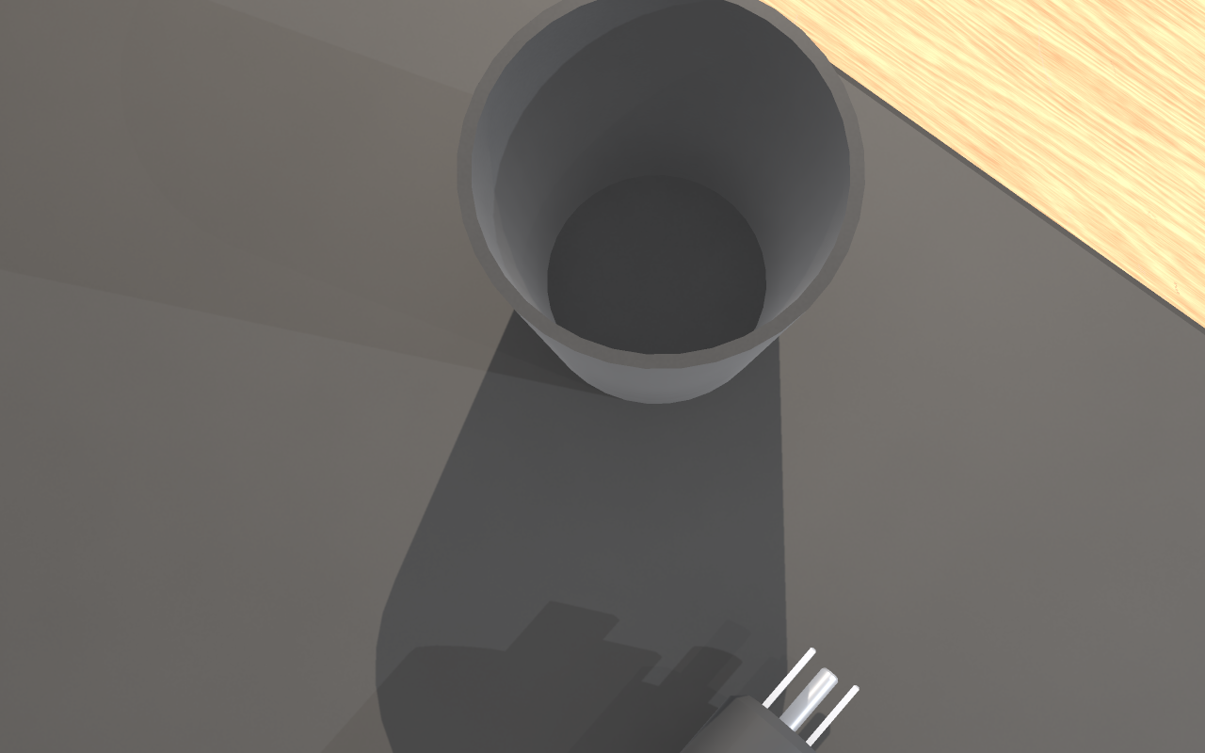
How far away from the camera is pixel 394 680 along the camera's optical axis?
63.0cm

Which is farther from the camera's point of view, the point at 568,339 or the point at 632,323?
the point at 632,323

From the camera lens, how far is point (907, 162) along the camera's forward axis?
0.654 metres

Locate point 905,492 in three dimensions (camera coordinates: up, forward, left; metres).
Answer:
(-0.027, 0.638, -0.071)

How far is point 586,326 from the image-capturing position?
643 millimetres

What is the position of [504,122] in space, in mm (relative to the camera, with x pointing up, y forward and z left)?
(54, 572, 21)

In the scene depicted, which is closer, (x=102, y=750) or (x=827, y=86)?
(x=827, y=86)

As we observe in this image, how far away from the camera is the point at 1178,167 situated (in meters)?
1.400

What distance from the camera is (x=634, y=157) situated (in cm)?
63.9

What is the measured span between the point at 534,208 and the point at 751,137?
0.052m

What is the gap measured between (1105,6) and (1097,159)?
8.4cm

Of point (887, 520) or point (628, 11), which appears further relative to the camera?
point (887, 520)

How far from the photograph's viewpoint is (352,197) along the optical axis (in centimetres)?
65.4

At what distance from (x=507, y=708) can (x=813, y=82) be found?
167mm

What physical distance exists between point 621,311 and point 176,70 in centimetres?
12.5

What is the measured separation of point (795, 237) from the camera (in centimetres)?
60.8

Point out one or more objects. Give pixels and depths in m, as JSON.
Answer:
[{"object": "cup", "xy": [660, 185], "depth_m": 0.650}]

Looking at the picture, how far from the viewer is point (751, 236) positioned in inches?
25.46
